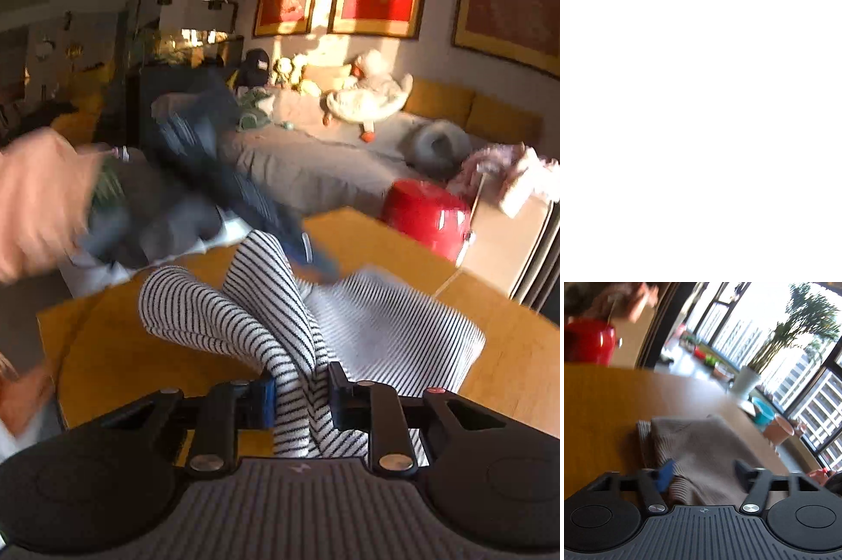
> What depth would a depth sensor at the camera report for the yellow wooden table at 521,370?
~31.6 cm.
> At what distance from the camera does the black-and-white striped garment at 383,319 appear?
~32.1 cm.
> Could you estimate how far the surface at 382,114 is from the camera?
~154.1 cm.
> Let me know whether the surface at 387,138 is farther from the camera than 70 cm. Return a boolean.
True
> I need to know: is the grey sofa at 319,163 over 300 cm from the camera? Return a boolean.
False
